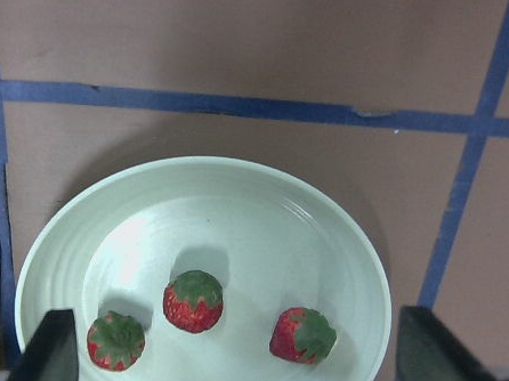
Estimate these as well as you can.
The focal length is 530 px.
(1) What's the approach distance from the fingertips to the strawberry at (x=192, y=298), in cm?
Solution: 10.1 centimeters
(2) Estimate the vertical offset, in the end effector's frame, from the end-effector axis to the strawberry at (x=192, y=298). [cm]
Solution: down 3.8 centimeters
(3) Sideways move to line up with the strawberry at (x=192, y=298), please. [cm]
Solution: left 1.6 centimeters
